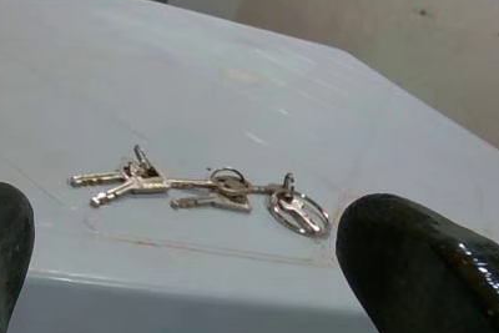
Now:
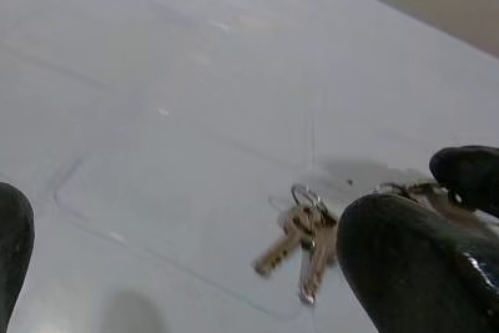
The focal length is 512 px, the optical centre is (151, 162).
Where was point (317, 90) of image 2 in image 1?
[244, 122]
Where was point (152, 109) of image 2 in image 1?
[80, 102]
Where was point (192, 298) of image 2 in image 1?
[7, 184]
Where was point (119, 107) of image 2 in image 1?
[54, 96]
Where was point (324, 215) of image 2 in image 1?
[152, 175]
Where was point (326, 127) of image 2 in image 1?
[222, 141]
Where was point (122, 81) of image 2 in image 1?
[73, 84]
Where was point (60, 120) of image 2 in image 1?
[2, 93]
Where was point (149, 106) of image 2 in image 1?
[79, 100]
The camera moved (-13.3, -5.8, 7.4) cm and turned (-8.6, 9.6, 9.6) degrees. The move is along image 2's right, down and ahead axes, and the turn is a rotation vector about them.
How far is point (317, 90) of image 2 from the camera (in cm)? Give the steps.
Same point in image 1: (244, 122)
Lens distortion: small
Corrected for the turn = (244, 122) rotated by (8.6, -9.6, -9.6) degrees = (144, 36)
Shift in x = 144 − 317 = -173 px
Pixels from centre = 144 − 151 = -7 px
Depth = (focal length × move right − pixels from centre × move ahead) / shift = (512 × (-13.3) − (-7) × 7.4) / (-173) = (-6809.6 − (-51.8)) / (-173) = -6757.8 / (-173) = 39.1 cm
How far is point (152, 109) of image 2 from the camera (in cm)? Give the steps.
Same point in image 1: (80, 102)
Lens distortion: small
Corrected for the turn = (80, 102) rotated by (8.6, -9.6, -9.6) degrees = (-30, 39)
Shift in x = -30 − 152 = -182 px
Pixels from centre = -30 − 151 = -181 px
Depth = (focal length × move right − pixels from centre × move ahead) / shift = (512 × (-13.3) − (-181) × 7.4) / (-182) = (-6809.6 − (-1339.4)) / (-182) = -5470.2 / (-182) = 30.1 cm
